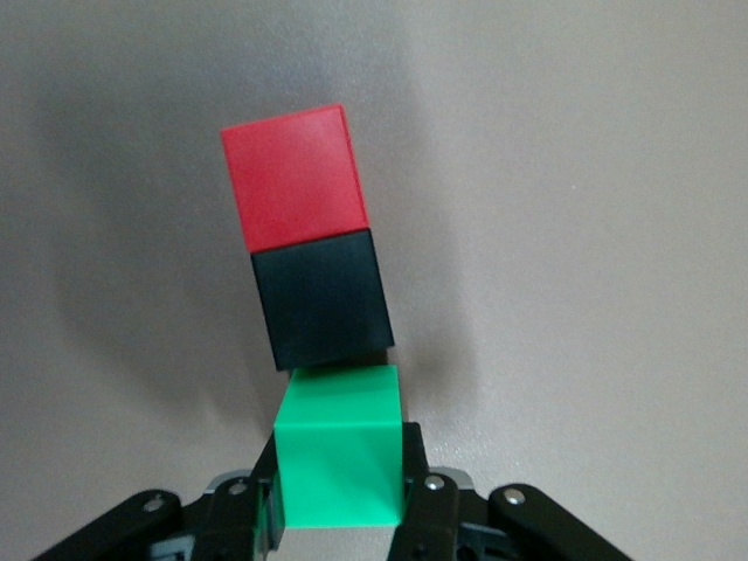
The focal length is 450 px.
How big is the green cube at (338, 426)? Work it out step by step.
True size: about 4.7 cm
Endpoints: (336, 368), (342, 526)
Apparent size = sqrt((342 - 336)^2 + (526 - 368)^2) = 158 px
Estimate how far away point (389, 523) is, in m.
0.126
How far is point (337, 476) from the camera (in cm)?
12.3
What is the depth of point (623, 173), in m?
0.166
